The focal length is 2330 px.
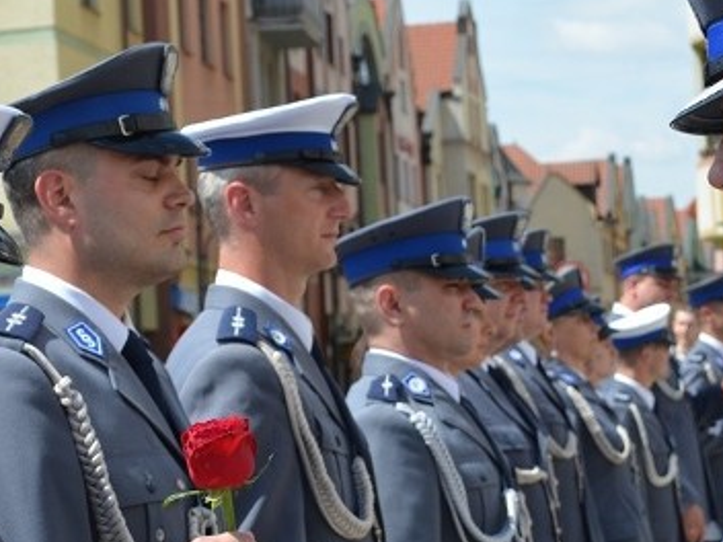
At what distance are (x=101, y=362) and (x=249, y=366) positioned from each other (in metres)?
0.79

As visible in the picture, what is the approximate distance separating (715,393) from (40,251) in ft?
32.4

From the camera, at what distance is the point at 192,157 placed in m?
5.78

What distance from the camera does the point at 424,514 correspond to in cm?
734

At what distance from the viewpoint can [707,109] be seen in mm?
3849

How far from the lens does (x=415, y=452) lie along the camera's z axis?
7.55 m

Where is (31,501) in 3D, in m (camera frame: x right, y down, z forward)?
(-0.68, 0.48, 4.83)

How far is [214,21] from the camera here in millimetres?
40325

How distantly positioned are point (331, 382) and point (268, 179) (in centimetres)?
63

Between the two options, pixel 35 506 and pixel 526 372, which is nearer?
pixel 35 506

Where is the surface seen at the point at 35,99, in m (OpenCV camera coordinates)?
(-0.78, -0.41, 5.65)

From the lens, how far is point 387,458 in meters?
7.49

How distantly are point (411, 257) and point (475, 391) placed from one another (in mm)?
1330

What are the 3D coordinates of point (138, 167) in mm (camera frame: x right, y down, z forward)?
(-537, -250, 5642)

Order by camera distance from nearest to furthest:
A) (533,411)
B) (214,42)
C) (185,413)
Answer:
(185,413), (533,411), (214,42)

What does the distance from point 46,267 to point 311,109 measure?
1.31 meters

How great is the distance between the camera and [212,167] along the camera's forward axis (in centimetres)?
663

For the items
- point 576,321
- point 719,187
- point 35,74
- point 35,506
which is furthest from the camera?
point 35,74

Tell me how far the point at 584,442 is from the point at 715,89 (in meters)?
7.85

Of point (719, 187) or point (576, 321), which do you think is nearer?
point (719, 187)

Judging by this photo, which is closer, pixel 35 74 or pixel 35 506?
pixel 35 506

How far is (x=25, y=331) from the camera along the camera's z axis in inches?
204

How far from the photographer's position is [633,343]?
13.4m
